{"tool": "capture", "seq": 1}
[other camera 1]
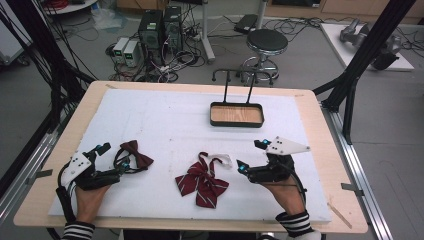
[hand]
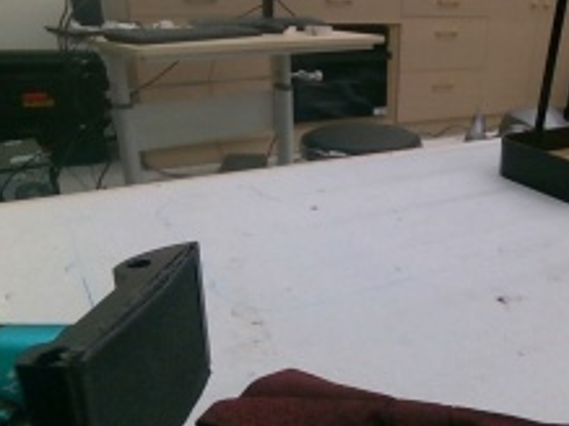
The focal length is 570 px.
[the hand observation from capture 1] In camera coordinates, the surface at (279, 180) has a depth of 0.44 metres.
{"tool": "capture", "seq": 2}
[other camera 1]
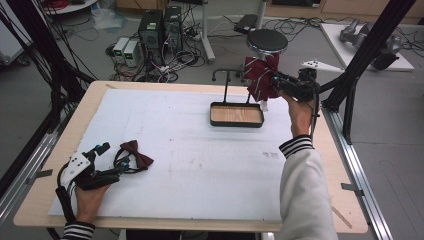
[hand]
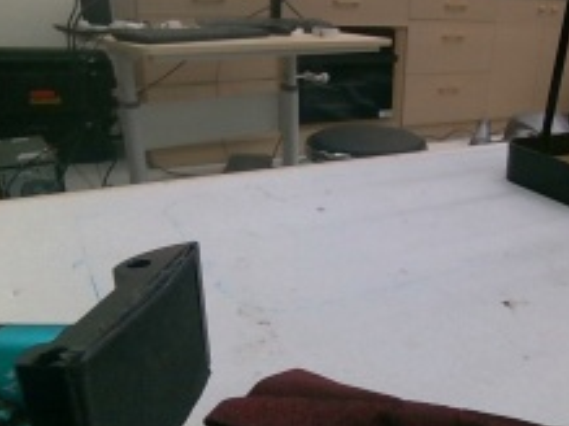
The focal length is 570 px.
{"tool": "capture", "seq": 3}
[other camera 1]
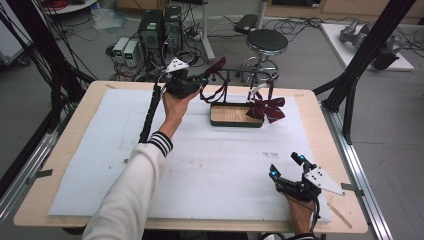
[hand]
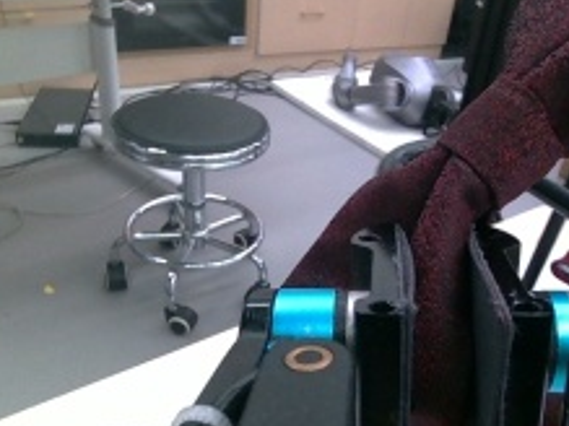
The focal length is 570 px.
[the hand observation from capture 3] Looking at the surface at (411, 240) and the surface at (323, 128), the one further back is the surface at (323, 128).
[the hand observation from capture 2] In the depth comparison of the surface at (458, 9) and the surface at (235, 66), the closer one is the surface at (235, 66).
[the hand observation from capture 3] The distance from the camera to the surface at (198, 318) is 1.33 metres.
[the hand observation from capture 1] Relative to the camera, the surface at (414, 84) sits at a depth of 2.97 metres.
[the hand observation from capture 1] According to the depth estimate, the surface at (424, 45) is 2.91 metres from the camera.
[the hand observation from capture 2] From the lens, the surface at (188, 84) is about 2.29 metres away.
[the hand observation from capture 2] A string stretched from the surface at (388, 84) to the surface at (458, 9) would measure 0.53 metres.
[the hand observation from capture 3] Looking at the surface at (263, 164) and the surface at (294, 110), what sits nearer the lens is the surface at (263, 164).
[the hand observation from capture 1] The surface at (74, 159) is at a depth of 2.54 metres.
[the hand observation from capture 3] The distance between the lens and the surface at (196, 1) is 2.51 metres.
